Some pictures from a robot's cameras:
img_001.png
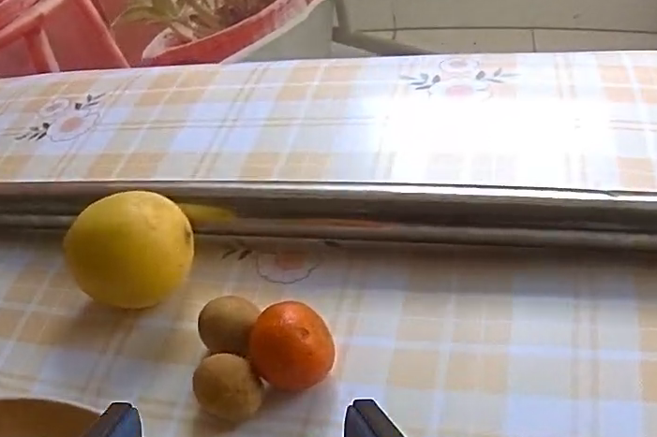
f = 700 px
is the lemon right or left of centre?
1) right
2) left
2) left
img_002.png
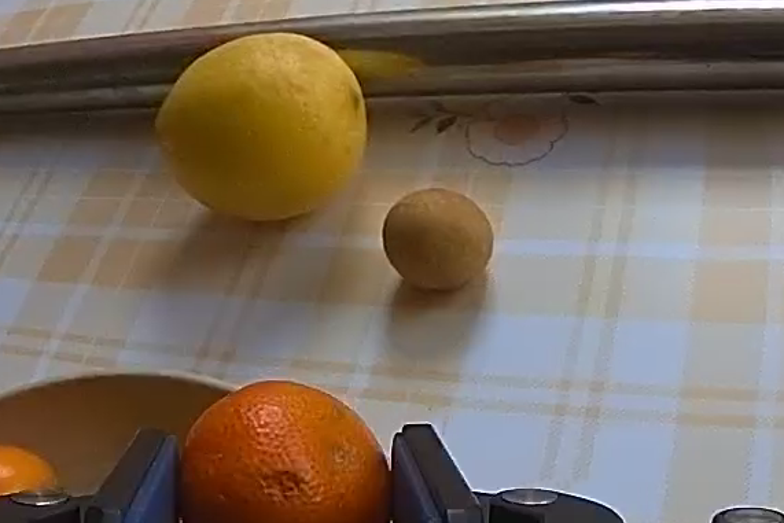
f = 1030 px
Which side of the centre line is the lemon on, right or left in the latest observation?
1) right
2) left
2) left
